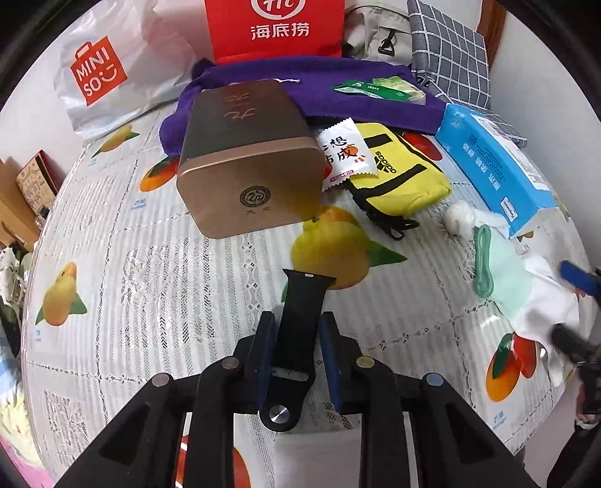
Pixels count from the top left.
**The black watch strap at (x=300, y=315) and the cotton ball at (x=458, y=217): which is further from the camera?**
the cotton ball

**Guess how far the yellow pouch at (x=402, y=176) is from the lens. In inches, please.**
6.0 in

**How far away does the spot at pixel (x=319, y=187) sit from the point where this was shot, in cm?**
13.5 cm

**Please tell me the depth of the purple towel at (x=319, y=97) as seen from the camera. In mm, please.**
184 mm

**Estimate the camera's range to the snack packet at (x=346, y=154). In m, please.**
0.161 m

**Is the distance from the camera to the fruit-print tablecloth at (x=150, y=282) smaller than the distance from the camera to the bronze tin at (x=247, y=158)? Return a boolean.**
false

